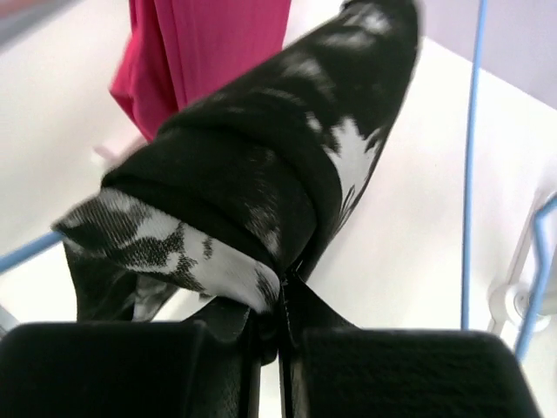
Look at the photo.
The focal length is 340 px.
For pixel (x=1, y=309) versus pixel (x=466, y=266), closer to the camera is pixel (x=1, y=309).
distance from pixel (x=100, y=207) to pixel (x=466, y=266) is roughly 45.1 cm
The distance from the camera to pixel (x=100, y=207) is 8.9 cm.
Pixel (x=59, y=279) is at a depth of 38.5 cm.
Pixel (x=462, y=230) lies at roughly 45.6 cm from the camera.
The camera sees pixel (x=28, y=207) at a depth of 41.3 cm.
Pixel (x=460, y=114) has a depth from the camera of 53.2 cm.
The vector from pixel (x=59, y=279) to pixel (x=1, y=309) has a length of 6.2 cm.
